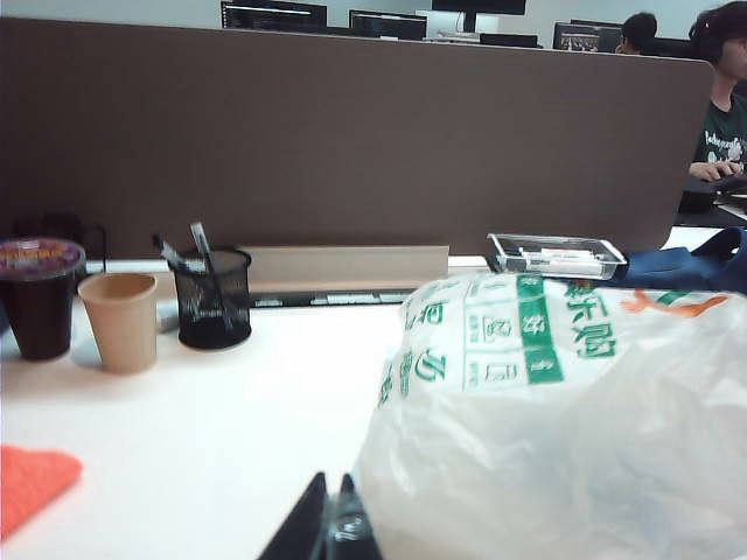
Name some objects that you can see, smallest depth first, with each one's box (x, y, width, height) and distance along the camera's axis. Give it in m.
- white plastic bag: [356, 274, 391, 286], 0.331 m
- orange cloth: [0, 444, 82, 94], 0.393 m
- dark sealed drink cup: [0, 238, 85, 122], 0.514 m
- brown paper cup: [78, 273, 78, 100], 0.517 m
- pen: [152, 233, 36, 37], 0.589 m
- black mesh pen holder: [169, 247, 83, 103], 0.603 m
- pen: [190, 222, 42, 108], 0.634 m
- clear plastic box: [488, 233, 139, 47], 0.762 m
- blue fabric: [599, 228, 148, 66], 0.774 m
- computer monitor: [349, 9, 78, 32], 3.891 m
- computer monitor: [553, 23, 69, 29], 4.206 m

